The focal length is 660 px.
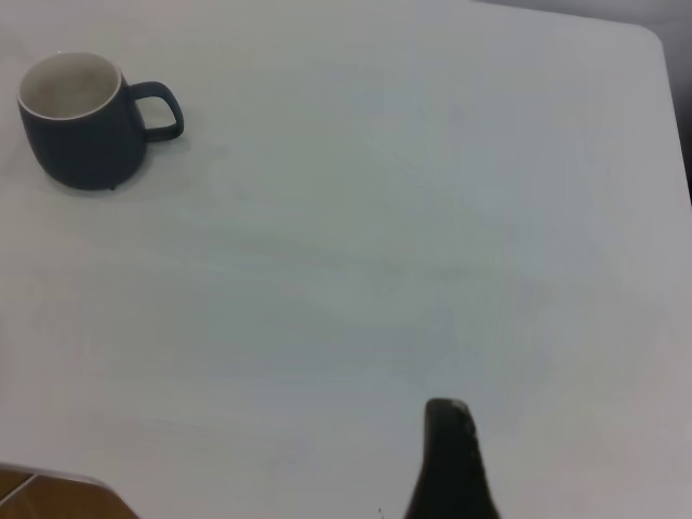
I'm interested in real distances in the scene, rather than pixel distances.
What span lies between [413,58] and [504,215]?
20.3 centimetres

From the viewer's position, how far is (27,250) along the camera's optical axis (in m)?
0.532

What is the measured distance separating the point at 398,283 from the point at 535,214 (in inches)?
5.56

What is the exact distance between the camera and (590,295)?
1.738 feet

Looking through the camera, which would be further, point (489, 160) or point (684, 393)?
point (489, 160)

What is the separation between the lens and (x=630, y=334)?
0.513 m

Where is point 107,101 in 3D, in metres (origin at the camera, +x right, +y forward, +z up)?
(-0.176, 0.503, 0.125)

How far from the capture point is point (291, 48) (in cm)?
66.6

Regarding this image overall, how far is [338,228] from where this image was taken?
55.5cm

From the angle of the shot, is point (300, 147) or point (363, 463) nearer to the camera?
point (363, 463)

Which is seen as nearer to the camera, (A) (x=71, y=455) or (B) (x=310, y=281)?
(A) (x=71, y=455)

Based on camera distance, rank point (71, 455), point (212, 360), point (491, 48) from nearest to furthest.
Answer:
1. point (71, 455)
2. point (212, 360)
3. point (491, 48)

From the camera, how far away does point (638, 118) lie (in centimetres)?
63.3

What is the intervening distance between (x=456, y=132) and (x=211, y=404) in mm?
333

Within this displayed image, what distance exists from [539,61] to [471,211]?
0.207 m

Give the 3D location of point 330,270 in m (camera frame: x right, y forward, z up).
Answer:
(-0.008, 0.533, -0.005)

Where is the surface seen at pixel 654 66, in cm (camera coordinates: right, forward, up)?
(31.8, 67.2, 20.1)

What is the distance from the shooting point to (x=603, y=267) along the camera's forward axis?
54.4 cm

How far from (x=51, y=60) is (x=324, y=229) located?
25.6cm

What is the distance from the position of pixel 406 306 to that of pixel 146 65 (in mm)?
353

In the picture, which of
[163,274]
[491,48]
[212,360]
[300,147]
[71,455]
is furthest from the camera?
[491,48]

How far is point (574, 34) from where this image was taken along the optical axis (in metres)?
0.692

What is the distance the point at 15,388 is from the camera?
472mm
